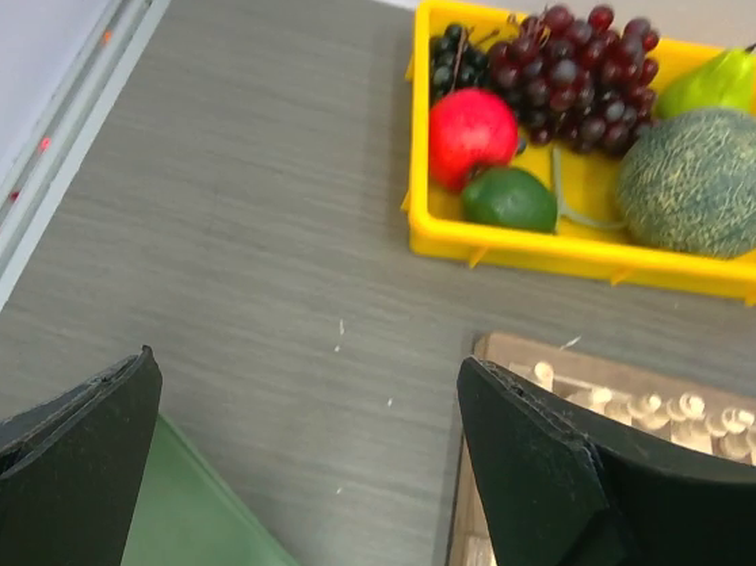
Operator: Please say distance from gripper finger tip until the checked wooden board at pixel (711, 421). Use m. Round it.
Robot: 0.34 metres in a straight line.
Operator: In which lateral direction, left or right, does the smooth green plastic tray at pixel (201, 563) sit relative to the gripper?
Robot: Confirmed: left.
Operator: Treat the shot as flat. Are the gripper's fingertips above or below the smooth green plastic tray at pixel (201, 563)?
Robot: In the shot, the gripper's fingertips are above the smooth green plastic tray at pixel (201, 563).
